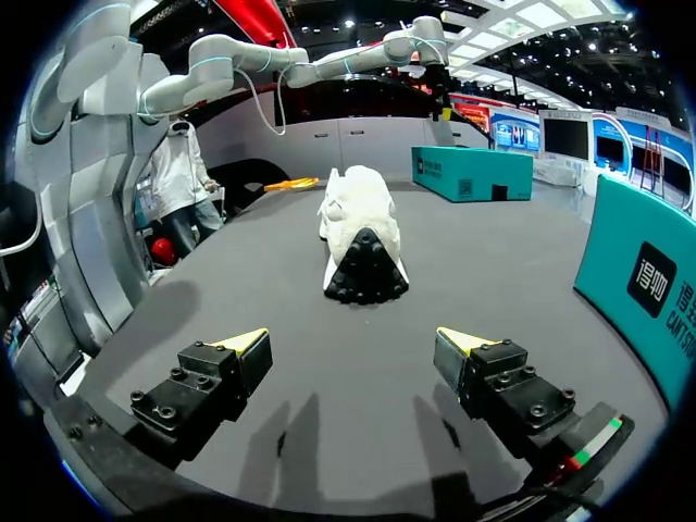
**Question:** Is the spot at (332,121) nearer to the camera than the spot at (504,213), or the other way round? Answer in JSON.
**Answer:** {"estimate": "spot at (504,213)"}

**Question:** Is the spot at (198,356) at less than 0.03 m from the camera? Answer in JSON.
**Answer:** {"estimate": false}

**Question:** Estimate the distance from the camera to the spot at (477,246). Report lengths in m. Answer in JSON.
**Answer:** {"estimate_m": 0.319}

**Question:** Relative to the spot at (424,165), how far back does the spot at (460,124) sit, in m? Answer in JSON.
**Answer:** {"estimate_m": 1.727}

